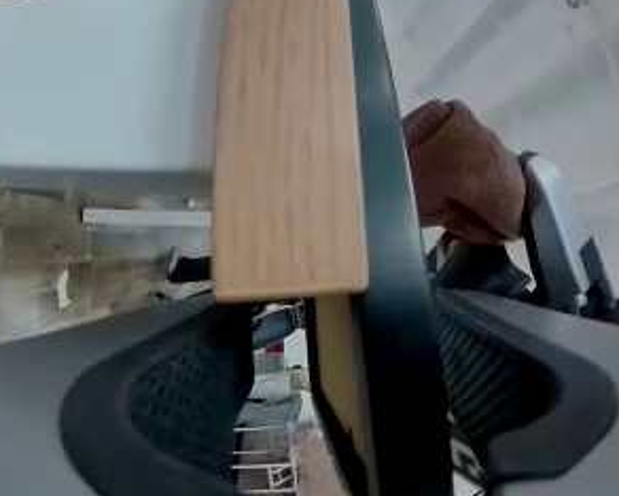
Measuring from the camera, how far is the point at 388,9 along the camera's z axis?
580.7 centimetres

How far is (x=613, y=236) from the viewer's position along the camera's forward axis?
218.9 cm

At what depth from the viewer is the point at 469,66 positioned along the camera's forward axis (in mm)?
3963

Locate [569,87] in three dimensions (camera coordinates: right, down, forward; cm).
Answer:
(269.3, -146.6, 237.5)

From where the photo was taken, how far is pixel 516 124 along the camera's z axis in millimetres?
3297

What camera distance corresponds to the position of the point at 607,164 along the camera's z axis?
2.138m

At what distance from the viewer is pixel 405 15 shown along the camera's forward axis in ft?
17.436

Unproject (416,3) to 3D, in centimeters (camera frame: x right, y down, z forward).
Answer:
(211.0, -478.1, 486.4)

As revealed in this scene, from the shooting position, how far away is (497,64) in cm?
338.8

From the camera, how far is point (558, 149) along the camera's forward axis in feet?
8.891

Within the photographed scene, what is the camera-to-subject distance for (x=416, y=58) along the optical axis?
17.558 ft
